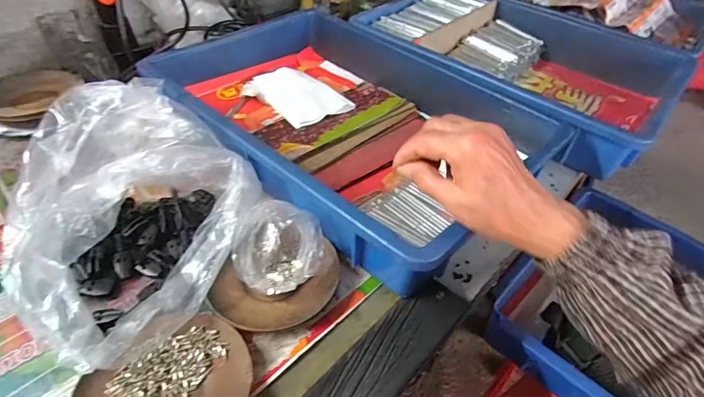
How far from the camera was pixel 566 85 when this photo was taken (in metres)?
0.65

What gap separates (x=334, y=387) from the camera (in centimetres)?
29.6

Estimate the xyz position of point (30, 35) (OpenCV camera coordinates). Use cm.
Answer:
(-42.1, -21.2, 54.3)

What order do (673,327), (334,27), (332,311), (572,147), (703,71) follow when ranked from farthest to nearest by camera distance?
(703,71) > (334,27) > (572,147) > (332,311) > (673,327)

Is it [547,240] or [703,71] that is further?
[703,71]

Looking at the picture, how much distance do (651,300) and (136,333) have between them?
0.34m

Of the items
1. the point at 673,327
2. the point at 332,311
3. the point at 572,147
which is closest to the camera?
the point at 673,327

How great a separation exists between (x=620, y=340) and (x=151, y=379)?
1.072 feet

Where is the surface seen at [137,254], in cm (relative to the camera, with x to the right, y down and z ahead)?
(-19.3, 5.1, 36.8)

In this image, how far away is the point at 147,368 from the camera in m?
0.30

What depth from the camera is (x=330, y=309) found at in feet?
1.15

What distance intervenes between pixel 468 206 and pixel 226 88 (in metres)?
0.42

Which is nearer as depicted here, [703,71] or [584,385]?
[584,385]

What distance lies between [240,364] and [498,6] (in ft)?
2.37

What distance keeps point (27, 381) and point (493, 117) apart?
51.8 cm

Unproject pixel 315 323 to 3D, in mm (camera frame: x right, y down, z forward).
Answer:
(-30, 106, 339)

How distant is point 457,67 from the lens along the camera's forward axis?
1.726 ft

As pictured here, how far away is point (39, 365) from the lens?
31.3 cm

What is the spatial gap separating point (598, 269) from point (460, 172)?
10.8 centimetres

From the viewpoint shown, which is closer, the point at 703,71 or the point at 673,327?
the point at 673,327

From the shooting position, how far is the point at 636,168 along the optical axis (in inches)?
59.02

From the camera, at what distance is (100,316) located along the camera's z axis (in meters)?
0.33

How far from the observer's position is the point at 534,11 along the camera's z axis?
0.70m
